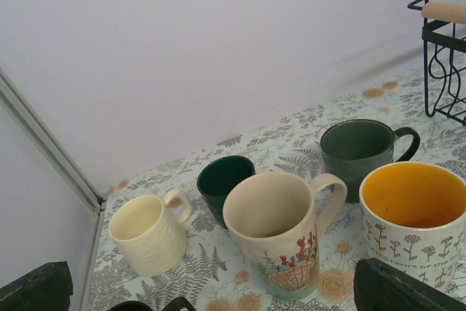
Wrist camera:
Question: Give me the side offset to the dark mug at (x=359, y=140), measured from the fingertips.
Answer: Right: 0.221 m

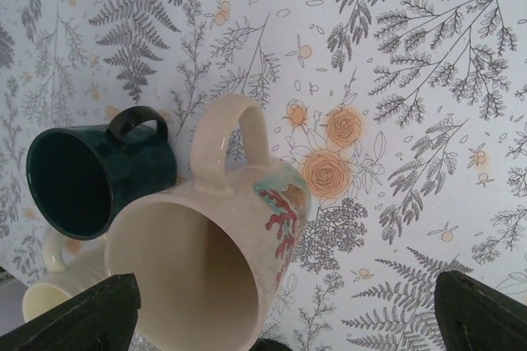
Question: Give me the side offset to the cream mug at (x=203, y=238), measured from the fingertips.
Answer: Left: 0.057 m

